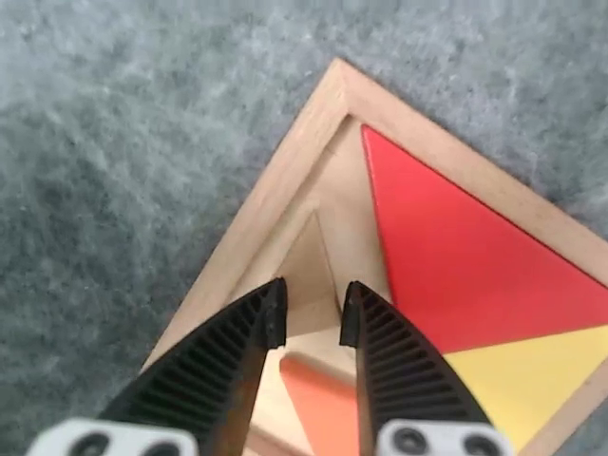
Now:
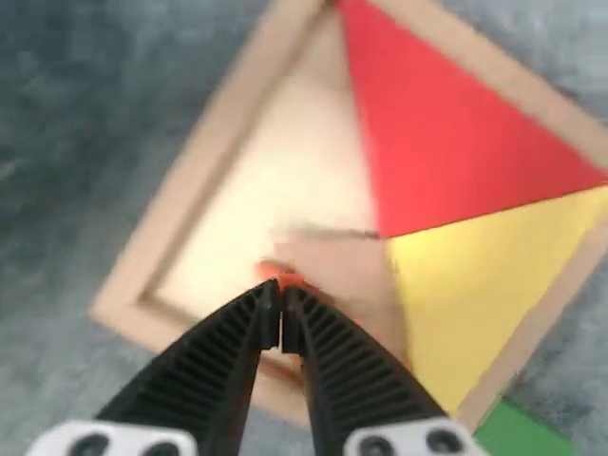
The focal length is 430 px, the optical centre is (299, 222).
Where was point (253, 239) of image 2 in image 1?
[276, 383]
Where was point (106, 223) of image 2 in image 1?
hidden
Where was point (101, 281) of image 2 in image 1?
hidden
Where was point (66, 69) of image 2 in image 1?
[84, 263]
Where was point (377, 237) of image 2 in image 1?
hidden
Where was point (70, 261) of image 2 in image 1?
hidden
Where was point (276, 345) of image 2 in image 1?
on the gripper
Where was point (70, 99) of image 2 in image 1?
[93, 287]
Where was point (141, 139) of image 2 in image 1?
[161, 310]
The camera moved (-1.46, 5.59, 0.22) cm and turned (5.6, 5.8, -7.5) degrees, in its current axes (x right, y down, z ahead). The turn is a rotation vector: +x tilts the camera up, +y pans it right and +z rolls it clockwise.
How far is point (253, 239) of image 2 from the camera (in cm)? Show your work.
Same point in image 1: (276, 383)
Lens distortion: small
With the camera's turn undone = (276, 383) rotated by (-5.6, -5.8, 7.5) degrees = (205, 428)
Shift in y = 428 - 239 = 189 px
Pixels from centre = 428 - 222 = 206 px
Depth = (focal length × move down - pixels from centre × move ahead) / shift = (430 × 5.59 - 206 × 0.22) / 189 = (2403.7 - 45.32) / 189 = 2358.38 / 189 = 12.5 cm
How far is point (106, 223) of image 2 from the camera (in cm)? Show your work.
Same point in image 1: hidden, so can't triangulate
Depth by eye ≈ 12.4 cm
